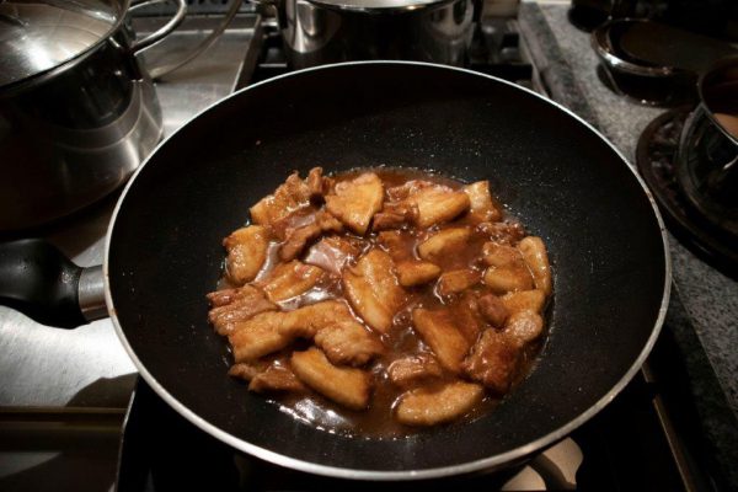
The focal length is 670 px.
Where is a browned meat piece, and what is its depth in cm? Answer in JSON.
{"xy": [438, 404], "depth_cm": 33.3}
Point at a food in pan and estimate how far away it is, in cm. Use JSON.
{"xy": [383, 300], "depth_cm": 37.4}
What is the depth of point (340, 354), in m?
0.342
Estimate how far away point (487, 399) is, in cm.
34.3
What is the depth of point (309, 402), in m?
0.343
